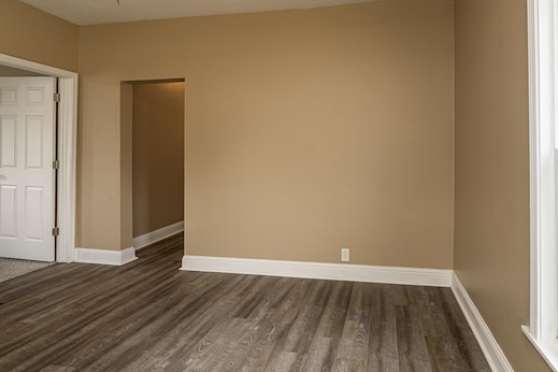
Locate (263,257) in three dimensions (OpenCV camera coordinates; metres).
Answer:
(-0.16, 0.75, 4.37)

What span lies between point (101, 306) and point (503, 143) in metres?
3.15

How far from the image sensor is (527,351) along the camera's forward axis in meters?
1.87

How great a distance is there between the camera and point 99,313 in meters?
3.24

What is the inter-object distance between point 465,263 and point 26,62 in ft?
14.7

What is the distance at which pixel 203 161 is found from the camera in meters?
4.48

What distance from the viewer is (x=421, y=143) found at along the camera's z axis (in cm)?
399

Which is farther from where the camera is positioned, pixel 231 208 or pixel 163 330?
pixel 231 208

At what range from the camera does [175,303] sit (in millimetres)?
3481

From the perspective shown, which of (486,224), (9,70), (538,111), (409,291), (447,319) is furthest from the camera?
(9,70)

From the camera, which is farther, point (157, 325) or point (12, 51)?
point (12, 51)

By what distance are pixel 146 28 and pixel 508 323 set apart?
173 inches

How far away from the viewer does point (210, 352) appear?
2.58m

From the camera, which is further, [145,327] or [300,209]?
[300,209]

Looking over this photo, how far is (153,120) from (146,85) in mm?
521

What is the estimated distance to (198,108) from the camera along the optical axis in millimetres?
4488

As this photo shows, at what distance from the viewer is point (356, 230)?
4147 mm

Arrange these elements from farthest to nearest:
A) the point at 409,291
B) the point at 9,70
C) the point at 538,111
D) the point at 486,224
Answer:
the point at 9,70
the point at 409,291
the point at 486,224
the point at 538,111

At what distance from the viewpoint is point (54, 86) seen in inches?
182

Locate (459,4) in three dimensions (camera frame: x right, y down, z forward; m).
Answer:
(1.57, -1.58, 3.63)

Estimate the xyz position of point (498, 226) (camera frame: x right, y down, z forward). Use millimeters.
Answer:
(1234, 227, 2363)

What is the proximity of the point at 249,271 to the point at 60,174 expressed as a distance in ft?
8.00

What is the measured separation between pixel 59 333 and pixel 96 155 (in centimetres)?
247
